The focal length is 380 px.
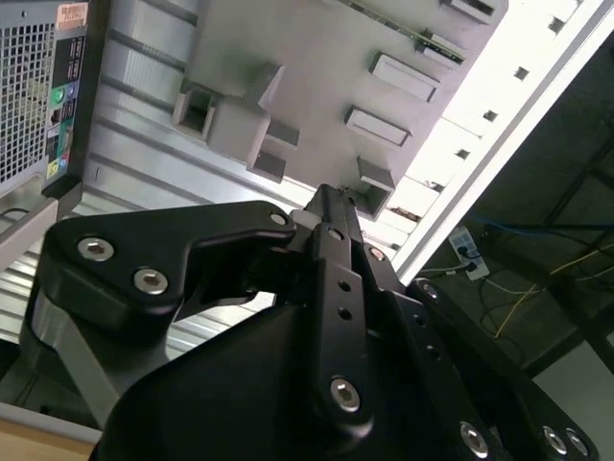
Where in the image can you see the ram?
(435, 43)

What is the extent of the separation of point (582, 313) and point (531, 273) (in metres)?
0.21

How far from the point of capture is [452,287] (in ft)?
4.81

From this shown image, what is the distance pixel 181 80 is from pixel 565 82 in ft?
1.08

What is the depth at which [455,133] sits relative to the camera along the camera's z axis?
34.7cm

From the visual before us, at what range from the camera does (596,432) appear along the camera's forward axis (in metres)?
1.39

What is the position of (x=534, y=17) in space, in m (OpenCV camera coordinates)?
(0.181, -0.166, 0.297)

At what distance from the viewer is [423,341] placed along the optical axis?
8.6 centimetres

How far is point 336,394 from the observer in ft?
0.21

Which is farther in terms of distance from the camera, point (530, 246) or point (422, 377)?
point (530, 246)

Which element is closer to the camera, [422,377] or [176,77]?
[422,377]

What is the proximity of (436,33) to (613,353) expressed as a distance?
4.022 ft

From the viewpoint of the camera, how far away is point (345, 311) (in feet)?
0.28

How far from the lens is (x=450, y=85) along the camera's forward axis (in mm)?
317

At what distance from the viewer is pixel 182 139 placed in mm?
361

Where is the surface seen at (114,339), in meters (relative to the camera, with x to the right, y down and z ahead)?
(-0.035, 0.021, 0.070)

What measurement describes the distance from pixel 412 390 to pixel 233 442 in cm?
3.8

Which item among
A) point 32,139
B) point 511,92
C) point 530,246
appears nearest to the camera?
point 32,139
